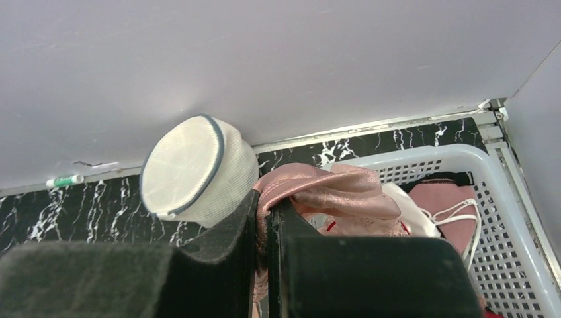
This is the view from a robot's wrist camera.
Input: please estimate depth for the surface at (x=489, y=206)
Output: 0.344 metres
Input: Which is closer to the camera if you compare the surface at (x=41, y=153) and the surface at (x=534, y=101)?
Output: The surface at (x=534, y=101)
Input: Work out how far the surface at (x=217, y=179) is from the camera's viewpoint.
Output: 0.406 metres
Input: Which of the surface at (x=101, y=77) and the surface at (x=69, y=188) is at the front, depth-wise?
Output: The surface at (x=101, y=77)
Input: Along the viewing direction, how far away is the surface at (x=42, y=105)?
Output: 0.428 metres
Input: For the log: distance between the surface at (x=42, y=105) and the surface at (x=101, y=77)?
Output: 0.128 metres
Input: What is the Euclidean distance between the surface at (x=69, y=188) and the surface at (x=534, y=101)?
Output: 0.864 metres
